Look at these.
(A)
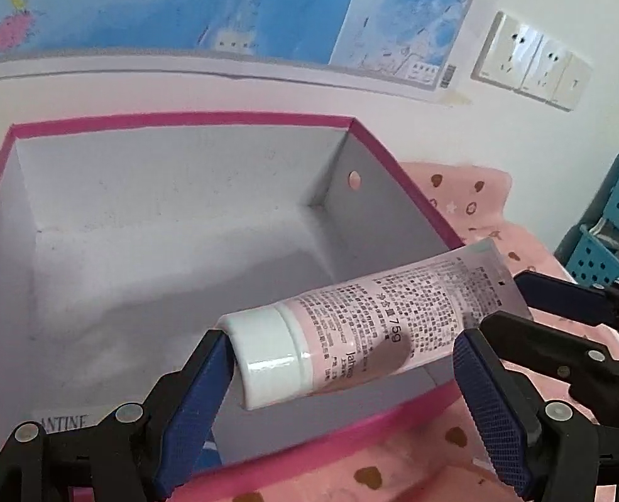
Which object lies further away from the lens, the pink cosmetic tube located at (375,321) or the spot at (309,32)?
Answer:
The spot at (309,32)
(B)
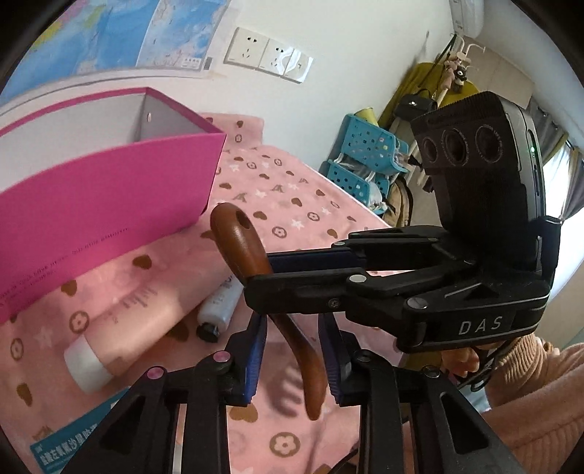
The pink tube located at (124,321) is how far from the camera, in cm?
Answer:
10 centimetres
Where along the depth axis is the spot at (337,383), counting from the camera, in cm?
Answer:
7 centimetres
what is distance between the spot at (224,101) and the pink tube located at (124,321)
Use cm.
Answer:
46 centimetres
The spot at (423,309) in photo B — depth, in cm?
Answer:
6 centimetres
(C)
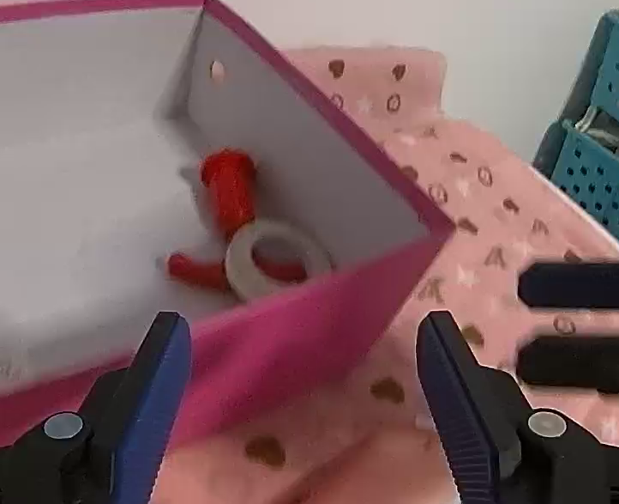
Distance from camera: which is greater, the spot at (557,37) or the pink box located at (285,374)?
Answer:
The spot at (557,37)
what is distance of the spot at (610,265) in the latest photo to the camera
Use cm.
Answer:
16 centimetres
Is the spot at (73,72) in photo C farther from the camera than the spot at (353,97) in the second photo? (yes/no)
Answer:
No
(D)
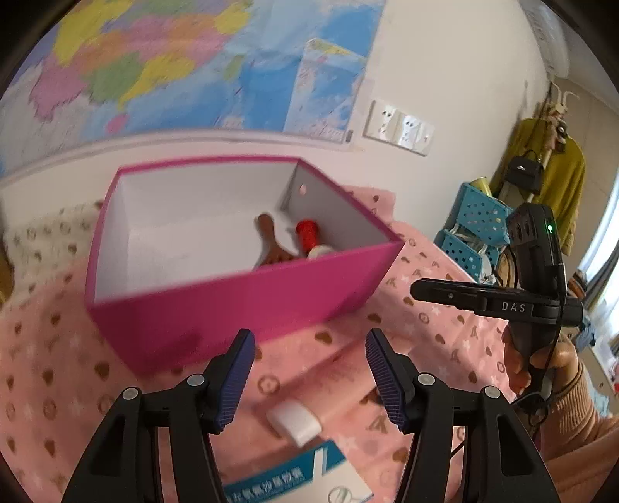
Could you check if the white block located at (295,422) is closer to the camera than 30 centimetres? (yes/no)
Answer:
Yes
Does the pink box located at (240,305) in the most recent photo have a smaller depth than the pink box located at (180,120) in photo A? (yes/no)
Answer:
Yes
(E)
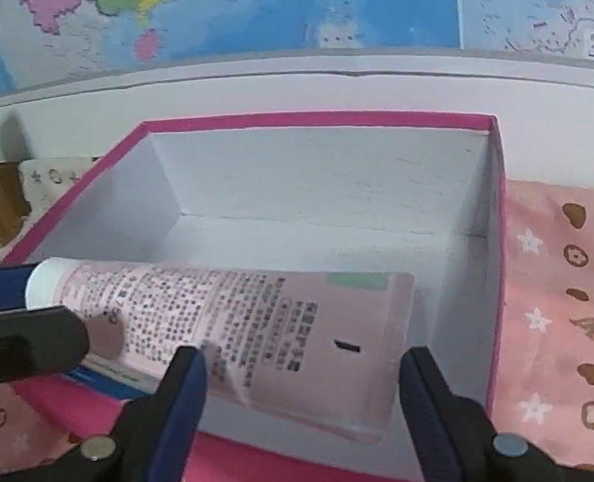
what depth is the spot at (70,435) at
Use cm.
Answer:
27 centimetres
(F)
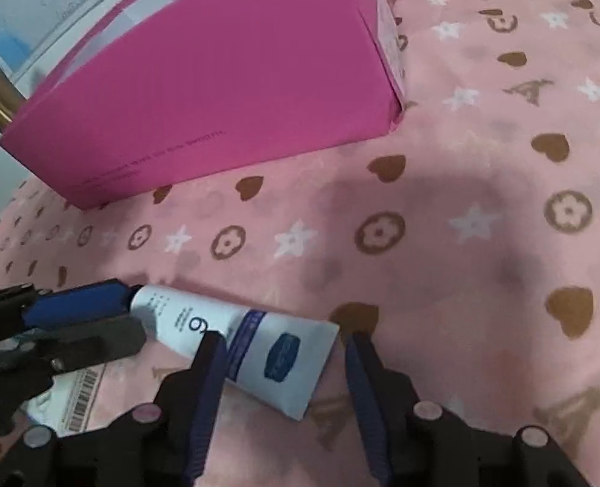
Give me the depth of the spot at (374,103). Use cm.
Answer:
16 centimetres
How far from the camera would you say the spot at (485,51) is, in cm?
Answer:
18 centimetres
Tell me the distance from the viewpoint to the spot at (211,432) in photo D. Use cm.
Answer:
6 centimetres
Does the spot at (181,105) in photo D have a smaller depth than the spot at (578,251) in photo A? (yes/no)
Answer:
Yes
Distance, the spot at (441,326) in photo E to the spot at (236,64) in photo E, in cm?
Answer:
26 centimetres
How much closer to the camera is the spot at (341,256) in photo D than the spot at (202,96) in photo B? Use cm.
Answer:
14 centimetres
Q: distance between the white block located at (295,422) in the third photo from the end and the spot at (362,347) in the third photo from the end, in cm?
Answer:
11 centimetres
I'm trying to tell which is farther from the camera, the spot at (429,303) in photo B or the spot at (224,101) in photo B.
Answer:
The spot at (224,101) in photo B
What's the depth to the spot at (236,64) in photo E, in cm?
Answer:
36 centimetres
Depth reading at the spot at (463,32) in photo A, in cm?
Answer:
33 centimetres
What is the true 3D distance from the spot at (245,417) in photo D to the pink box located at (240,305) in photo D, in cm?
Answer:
10 centimetres
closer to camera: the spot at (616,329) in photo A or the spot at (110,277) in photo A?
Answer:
The spot at (616,329) in photo A
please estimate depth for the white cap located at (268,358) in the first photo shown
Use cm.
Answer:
11 centimetres
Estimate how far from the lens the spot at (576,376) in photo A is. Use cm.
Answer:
11 centimetres
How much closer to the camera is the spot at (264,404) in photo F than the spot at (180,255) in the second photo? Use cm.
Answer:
7 centimetres
